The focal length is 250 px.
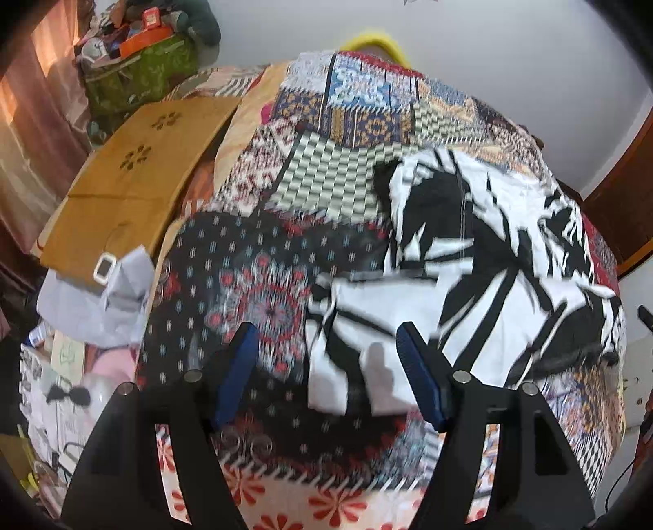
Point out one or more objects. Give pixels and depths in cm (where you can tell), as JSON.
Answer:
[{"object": "black-and-white patterned garment", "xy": [469, 265], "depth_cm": 21.8}, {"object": "stuffed green bag", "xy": [139, 73]}, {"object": "flat cardboard box", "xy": [135, 179], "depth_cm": 34.2}, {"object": "patchwork quilt", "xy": [335, 184], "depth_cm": 34.2}]

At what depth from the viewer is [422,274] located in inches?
8.14

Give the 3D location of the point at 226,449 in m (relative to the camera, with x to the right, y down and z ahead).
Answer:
(-0.079, 0.145, 0.144)

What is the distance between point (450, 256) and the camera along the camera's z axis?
21.9cm

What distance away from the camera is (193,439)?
1.85 inches

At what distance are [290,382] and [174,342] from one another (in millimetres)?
104

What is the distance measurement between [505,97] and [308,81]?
1394mm

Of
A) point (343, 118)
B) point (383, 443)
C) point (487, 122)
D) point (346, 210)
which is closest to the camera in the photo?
point (383, 443)

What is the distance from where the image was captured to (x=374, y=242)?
249 millimetres

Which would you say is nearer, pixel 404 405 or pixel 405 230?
pixel 404 405

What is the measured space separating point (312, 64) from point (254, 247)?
50.4 centimetres

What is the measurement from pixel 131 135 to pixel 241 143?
0.352 metres

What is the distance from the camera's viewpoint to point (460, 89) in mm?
1042

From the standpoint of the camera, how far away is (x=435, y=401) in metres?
0.065

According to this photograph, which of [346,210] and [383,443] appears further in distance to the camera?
[346,210]

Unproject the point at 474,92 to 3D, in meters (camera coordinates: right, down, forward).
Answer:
(0.864, -1.008, 1.030)

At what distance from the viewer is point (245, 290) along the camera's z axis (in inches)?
8.15

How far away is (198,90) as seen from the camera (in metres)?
0.544
